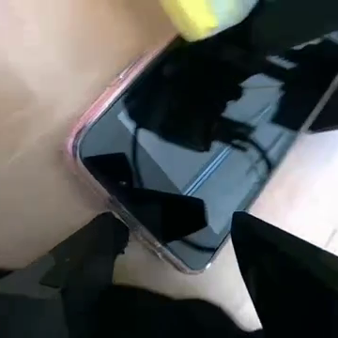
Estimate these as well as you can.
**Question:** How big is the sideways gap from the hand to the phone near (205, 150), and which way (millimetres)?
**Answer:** 12 millimetres to the right.

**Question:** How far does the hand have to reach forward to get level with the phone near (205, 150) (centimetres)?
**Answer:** 1.2 centimetres.

